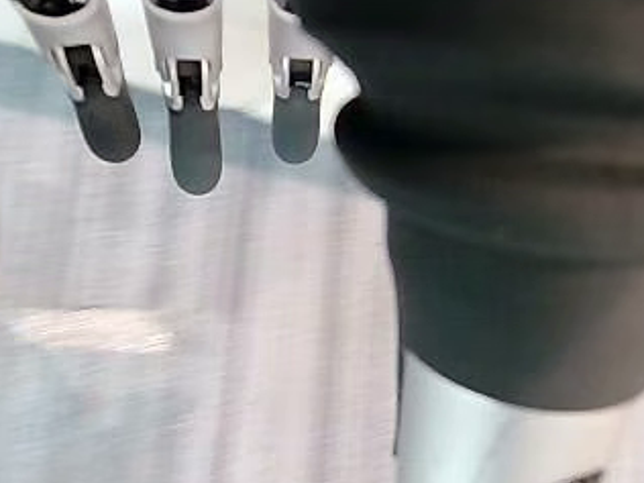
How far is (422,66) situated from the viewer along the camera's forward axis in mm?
63

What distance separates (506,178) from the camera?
0.066 meters

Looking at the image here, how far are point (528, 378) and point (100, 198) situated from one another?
24.28 inches

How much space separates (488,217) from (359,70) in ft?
0.069

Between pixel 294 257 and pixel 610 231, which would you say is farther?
pixel 294 257

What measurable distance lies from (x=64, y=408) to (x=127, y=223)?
7.83 inches

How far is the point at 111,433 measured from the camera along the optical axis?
1.951ft

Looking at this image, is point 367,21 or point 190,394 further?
point 190,394

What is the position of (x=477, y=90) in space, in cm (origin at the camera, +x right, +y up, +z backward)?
(1.5, 1.4, -6.2)

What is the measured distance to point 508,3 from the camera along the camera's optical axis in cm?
5.6

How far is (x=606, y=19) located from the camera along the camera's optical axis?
55 millimetres

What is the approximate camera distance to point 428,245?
76 mm

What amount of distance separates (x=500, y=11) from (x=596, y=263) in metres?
0.029

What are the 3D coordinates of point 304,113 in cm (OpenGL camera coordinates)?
(-0.5, 3.5, -17.3)

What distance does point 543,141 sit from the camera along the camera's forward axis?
64 millimetres

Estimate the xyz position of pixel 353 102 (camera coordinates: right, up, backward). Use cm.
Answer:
(0.4, 1.7, -7.6)

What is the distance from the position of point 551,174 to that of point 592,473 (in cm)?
5.0

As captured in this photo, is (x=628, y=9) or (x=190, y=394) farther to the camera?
(x=190, y=394)

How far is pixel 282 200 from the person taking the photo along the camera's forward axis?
2.379 feet

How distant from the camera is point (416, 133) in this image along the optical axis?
0.229ft

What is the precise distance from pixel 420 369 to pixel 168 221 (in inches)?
23.82
